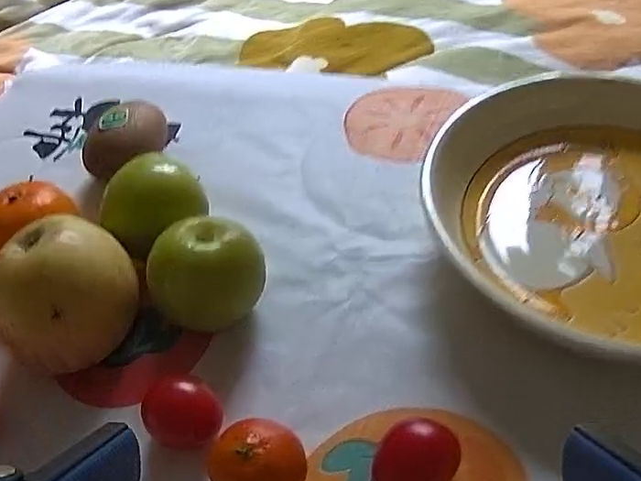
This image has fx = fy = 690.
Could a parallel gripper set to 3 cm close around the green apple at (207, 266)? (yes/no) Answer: No.
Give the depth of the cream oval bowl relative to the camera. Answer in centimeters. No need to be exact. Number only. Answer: 36
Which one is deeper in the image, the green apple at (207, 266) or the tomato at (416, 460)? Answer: green apple
